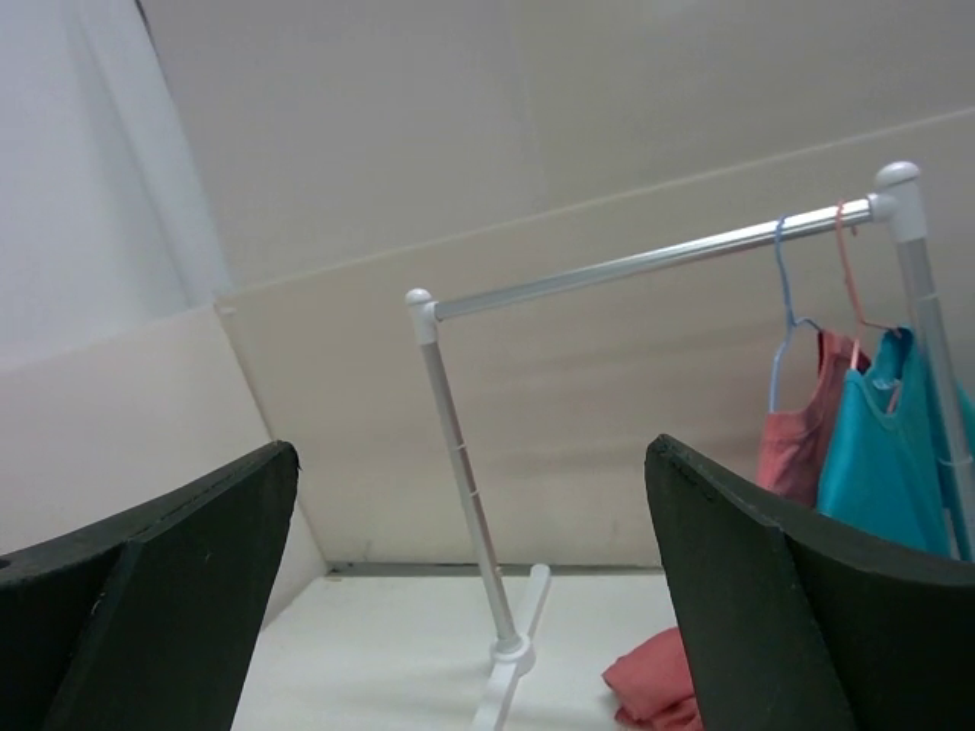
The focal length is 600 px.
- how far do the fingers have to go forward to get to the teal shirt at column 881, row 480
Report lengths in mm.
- 142 millimeters
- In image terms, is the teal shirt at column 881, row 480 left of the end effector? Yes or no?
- no
